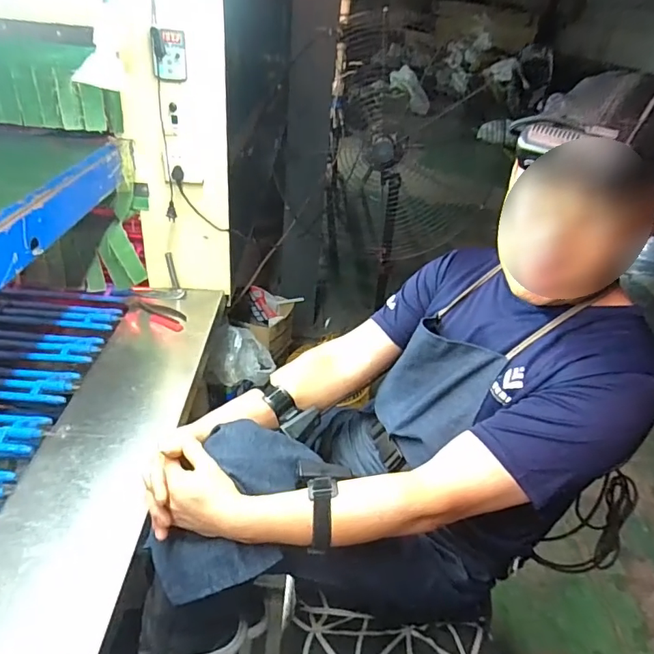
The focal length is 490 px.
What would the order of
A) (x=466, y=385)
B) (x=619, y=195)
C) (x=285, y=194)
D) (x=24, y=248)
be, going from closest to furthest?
(x=619, y=195)
(x=466, y=385)
(x=24, y=248)
(x=285, y=194)

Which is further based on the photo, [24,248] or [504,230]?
[24,248]

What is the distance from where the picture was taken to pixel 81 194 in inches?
36.77

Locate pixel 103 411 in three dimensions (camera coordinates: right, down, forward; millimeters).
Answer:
(-456, 172, 999)

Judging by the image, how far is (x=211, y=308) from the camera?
1317 millimetres

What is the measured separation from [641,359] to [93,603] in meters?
0.778

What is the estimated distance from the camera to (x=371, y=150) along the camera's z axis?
1.625 metres

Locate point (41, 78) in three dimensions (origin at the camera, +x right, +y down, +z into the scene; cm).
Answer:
(-62.9, -54.7, 107.8)

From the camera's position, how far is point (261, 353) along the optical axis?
1652 mm

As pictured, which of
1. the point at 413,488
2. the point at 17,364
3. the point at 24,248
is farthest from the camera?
the point at 17,364

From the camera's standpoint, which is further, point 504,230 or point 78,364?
point 78,364

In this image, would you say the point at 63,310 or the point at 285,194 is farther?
the point at 285,194

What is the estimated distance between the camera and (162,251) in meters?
1.303

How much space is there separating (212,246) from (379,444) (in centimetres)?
78.7

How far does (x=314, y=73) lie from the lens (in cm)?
171.9

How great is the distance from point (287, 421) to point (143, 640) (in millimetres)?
455

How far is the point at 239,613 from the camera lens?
0.839 m

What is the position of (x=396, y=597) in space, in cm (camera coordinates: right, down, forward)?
(10.1, 38.9, 70.3)

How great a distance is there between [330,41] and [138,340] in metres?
1.158

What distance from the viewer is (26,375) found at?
109.2 cm

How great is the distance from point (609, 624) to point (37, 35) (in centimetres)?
212.7

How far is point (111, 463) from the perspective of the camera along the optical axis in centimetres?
87.9

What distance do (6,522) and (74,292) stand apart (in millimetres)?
728
